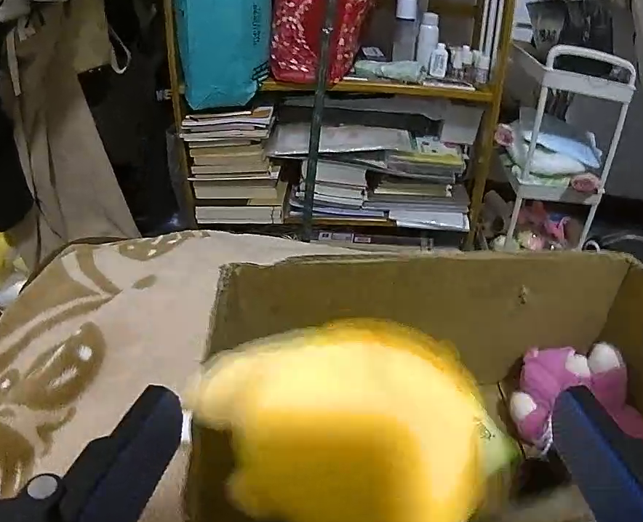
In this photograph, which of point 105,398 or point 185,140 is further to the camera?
point 185,140

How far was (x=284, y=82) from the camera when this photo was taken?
0.852 meters

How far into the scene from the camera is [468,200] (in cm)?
101.4

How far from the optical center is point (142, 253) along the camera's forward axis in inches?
17.04

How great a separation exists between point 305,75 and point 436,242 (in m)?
0.509

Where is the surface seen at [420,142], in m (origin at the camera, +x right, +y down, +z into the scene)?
(0.225, -0.274, 0.988)

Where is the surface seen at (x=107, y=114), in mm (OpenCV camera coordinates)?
(-489, -326, 893)

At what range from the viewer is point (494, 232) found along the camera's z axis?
0.988 m

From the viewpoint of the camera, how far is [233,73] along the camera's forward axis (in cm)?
80.6

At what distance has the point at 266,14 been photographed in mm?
760

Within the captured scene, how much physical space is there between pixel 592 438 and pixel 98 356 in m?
0.326

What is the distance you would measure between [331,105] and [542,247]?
58.1 cm

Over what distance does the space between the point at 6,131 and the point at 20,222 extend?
20.5cm

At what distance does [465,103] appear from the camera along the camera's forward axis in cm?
90.0

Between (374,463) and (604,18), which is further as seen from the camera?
(604,18)

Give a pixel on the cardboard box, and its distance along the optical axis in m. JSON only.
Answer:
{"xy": [446, 289], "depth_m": 0.232}

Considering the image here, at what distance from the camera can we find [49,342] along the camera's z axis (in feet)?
1.086
